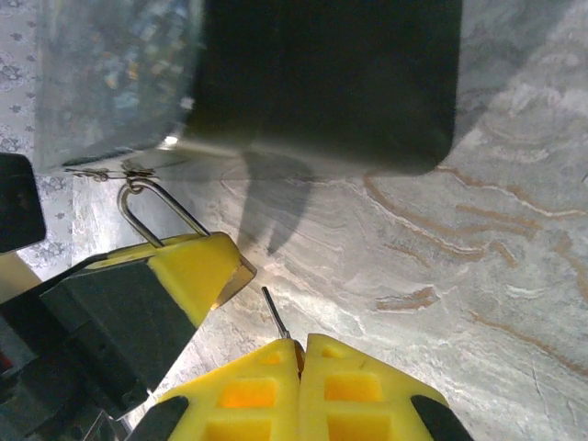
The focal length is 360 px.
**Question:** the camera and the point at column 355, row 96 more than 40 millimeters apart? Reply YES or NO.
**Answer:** YES

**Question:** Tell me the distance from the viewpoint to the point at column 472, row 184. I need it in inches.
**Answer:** 4.1 inches

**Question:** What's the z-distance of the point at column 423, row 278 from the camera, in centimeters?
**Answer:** 11.6 centimeters

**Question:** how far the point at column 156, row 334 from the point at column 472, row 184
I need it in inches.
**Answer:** 5.2 inches

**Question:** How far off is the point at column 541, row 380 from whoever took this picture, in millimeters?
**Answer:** 91 millimeters

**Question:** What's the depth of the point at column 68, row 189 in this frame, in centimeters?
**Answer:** 62.9 centimeters

